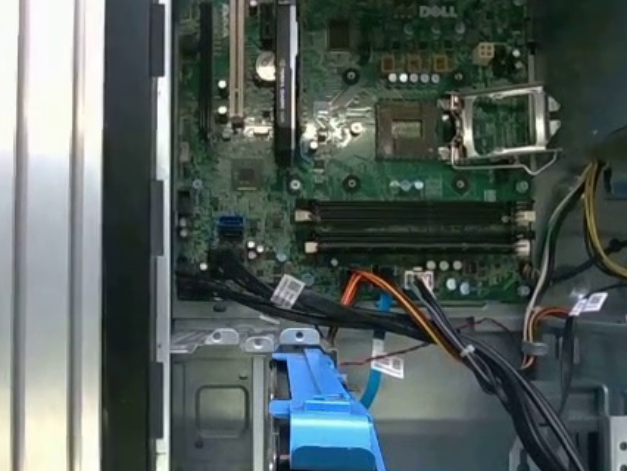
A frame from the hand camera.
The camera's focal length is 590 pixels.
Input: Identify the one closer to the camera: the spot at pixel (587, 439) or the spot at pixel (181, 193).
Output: the spot at pixel (587, 439)
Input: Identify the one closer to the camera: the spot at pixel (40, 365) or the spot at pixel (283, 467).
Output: the spot at pixel (283, 467)
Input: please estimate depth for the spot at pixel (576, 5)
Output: about 0.378 m
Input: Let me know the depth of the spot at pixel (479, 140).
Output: about 0.416 m
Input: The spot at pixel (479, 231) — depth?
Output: about 0.401 m
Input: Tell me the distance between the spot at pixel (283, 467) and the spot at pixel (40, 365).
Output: about 0.338 m
